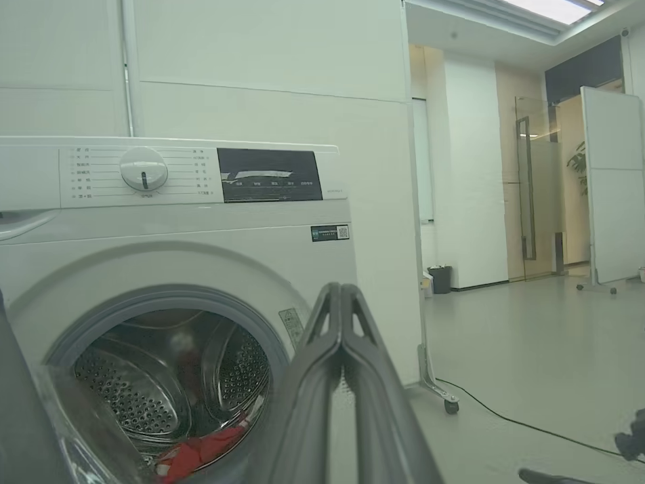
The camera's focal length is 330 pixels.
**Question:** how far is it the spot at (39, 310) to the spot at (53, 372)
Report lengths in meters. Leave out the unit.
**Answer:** 0.076

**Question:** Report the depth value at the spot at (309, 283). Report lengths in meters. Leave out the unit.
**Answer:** 0.515

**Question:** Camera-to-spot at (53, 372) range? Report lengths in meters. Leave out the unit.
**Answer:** 0.384

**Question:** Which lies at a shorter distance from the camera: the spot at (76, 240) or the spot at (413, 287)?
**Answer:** spot at (76, 240)

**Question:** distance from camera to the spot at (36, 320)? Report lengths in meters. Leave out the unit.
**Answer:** 0.377

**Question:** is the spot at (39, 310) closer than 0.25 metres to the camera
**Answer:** No

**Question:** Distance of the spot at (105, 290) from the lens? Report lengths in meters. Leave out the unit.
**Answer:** 0.403

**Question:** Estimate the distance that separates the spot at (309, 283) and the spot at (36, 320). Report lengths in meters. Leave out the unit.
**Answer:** 0.339

